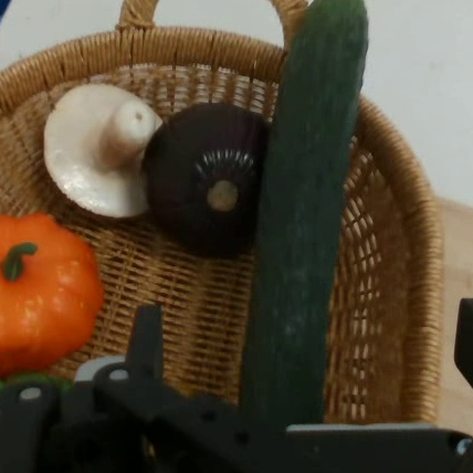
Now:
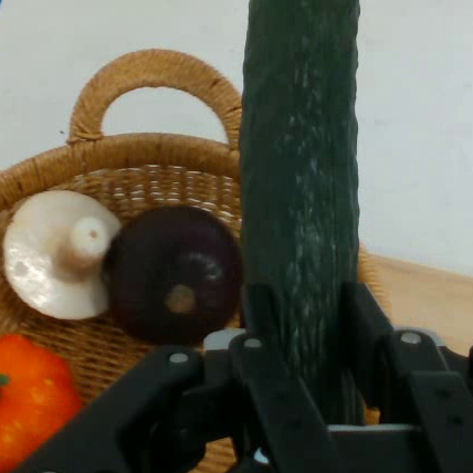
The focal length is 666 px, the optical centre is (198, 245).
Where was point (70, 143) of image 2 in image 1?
[119, 28]
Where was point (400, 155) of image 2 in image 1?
[456, 99]
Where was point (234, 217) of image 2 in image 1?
hidden
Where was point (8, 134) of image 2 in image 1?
[50, 34]
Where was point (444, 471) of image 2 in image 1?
on the gripper
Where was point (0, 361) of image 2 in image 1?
[26, 237]
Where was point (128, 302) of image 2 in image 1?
[166, 192]
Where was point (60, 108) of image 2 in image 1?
[106, 15]
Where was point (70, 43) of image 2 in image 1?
out of view
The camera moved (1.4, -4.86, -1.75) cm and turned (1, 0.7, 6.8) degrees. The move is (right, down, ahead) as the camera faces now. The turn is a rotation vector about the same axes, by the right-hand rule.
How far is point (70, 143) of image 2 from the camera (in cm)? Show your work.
Match in image 1: (119, 28)
Lens distortion: small
Corrected for the turn = (119, 28) rotated by (-1, -0.7, -6.8) degrees = (87, 52)
Disparity in y = 52 - 143 = -91 px
Pixels from centre = 52 - 245 = -193 px
Depth = (focal length * move down - pixels from centre * move ahead) / disparity = (666 * (-4.86) - (-193) * (-1.75)) / (-91) = (-3236.76 - 337.75) / (-91) = -3574.51 / (-91) = 39.3 cm
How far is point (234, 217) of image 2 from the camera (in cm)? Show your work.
Match in image 1: hidden, so can't triangulate
Depth by eye ~ 42.2 cm
